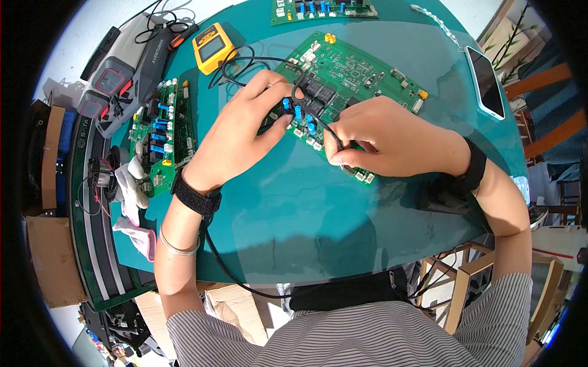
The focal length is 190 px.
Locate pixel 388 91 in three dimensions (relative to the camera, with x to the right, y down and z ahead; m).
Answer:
(0.111, -0.130, 0.217)

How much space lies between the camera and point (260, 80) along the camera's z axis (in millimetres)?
169

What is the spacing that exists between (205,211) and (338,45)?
29.3cm

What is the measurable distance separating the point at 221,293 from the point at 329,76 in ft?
2.745

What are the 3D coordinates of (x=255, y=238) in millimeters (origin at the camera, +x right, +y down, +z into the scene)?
(-69, 69, 234)

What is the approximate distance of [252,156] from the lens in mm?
185

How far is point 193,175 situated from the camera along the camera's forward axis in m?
0.168

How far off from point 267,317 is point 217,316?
1.696 feet

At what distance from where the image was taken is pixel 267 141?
0.625 feet

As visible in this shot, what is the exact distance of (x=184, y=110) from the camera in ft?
0.838

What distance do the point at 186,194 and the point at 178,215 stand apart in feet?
0.103

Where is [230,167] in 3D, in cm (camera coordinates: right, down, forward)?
(-7.6, -1.8, 17.4)

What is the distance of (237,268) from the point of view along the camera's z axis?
234 millimetres

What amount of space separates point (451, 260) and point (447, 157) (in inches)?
42.77

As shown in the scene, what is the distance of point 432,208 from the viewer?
180mm

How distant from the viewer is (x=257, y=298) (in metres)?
0.967

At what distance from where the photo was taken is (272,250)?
22.9 centimetres

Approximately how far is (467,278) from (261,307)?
1112mm
